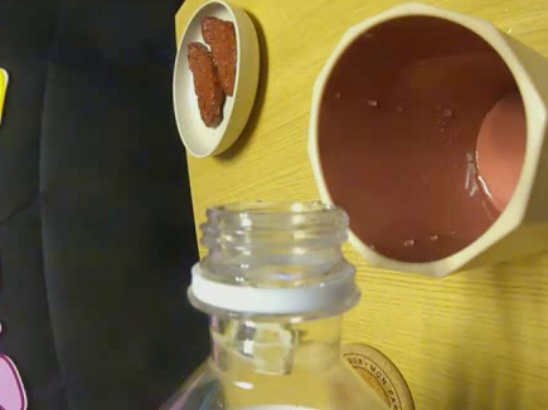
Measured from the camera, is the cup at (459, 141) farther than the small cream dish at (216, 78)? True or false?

False

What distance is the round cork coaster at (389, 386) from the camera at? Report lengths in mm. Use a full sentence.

The range from the camera to the round cork coaster at (389, 386) is 256 millimetres.

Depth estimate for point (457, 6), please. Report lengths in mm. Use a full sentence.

The depth of point (457, 6) is 202 millimetres.

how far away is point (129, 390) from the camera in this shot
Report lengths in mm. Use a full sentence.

Along the camera's viewing axis, point (129, 390) is 565 millimetres out.

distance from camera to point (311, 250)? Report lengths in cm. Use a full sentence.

From the viewpoint of this photo, point (311, 250) is 7.9 centimetres away.

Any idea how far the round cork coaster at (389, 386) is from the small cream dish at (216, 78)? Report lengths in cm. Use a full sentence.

The round cork coaster at (389, 386) and the small cream dish at (216, 78) are 40.2 centimetres apart.

